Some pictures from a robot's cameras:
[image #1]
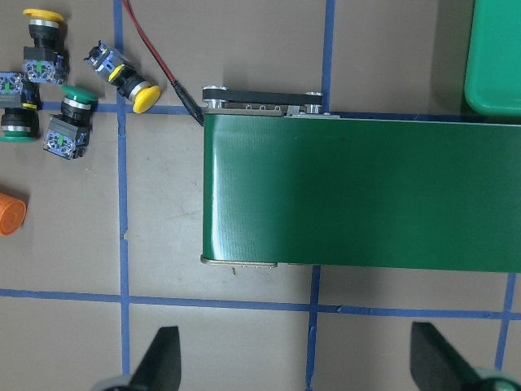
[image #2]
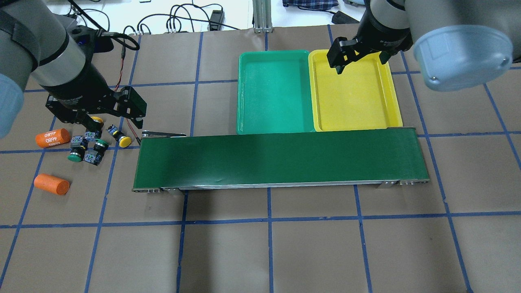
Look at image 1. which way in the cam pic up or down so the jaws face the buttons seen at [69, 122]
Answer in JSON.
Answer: {"estimate": "up"}
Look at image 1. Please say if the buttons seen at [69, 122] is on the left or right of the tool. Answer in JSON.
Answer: {"estimate": "left"}
